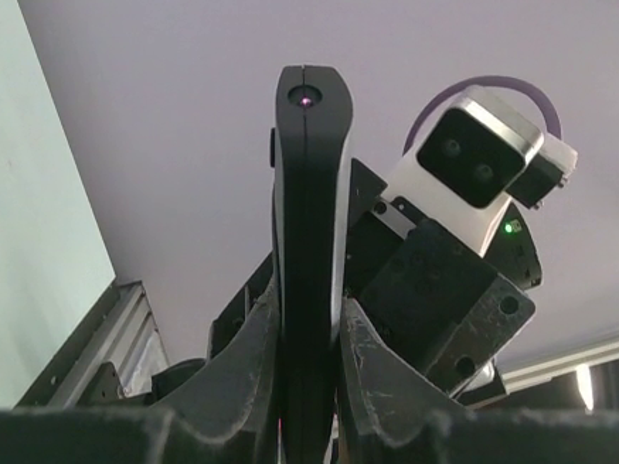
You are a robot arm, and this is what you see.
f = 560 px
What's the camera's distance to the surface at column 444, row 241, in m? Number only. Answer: 0.24
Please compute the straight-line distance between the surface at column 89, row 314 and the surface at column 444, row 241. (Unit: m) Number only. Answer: 0.49
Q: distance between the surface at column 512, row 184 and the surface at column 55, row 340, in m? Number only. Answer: 0.44
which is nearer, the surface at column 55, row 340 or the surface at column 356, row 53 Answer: surface at column 55, row 340
